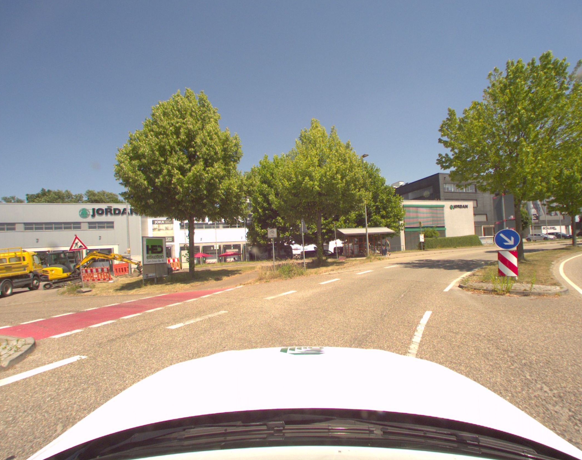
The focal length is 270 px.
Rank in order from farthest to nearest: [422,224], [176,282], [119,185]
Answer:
[422,224]
[176,282]
[119,185]

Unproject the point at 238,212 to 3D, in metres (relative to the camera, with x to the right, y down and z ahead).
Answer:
(-2.99, -0.95, 15.73)

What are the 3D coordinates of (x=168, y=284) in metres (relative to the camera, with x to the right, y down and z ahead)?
(-6.29, 2.76, 13.88)

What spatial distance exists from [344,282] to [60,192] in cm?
10039

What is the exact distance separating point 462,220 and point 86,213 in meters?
56.7

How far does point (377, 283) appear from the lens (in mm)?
9677

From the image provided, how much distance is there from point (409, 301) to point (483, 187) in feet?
31.6

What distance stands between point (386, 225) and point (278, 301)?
2365cm

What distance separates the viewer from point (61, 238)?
40.5 meters

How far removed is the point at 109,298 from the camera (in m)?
11.4

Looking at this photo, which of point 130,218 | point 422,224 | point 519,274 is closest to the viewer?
point 519,274

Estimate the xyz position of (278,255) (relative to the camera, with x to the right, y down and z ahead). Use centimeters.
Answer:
(-125, 269, 2841)

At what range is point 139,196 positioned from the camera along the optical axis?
12699 mm

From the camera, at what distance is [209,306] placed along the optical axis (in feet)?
23.7

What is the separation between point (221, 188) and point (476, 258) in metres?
17.5

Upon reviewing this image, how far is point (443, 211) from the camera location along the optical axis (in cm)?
3873

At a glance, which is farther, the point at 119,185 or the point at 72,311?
the point at 119,185

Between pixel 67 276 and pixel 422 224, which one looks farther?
pixel 422 224

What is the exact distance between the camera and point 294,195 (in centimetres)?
1795

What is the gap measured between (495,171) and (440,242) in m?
22.4

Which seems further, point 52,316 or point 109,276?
point 109,276

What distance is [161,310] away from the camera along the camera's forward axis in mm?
7320

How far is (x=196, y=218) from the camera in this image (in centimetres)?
1728
